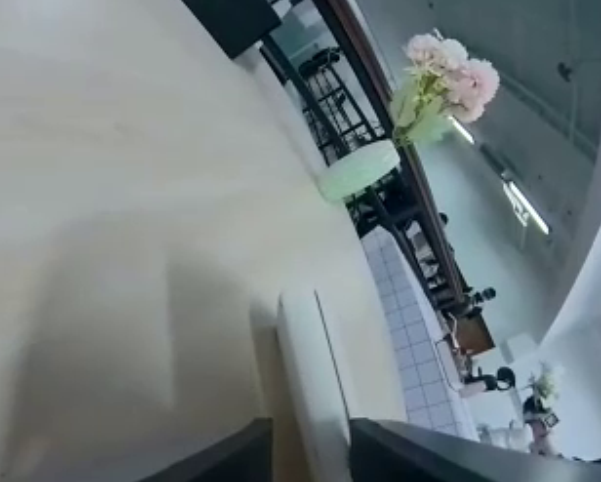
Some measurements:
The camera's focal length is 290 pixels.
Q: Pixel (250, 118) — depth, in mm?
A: 319 millimeters
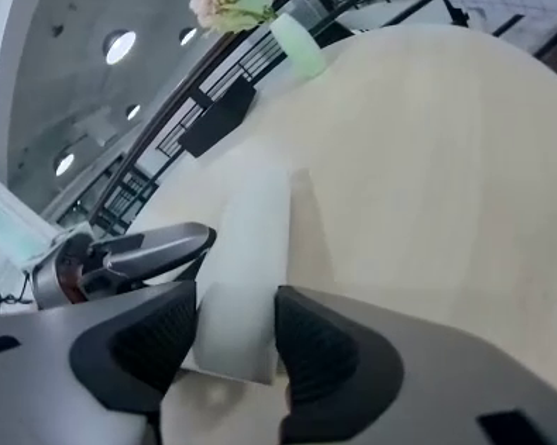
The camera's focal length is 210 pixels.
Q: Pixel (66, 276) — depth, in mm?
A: 107 millimeters
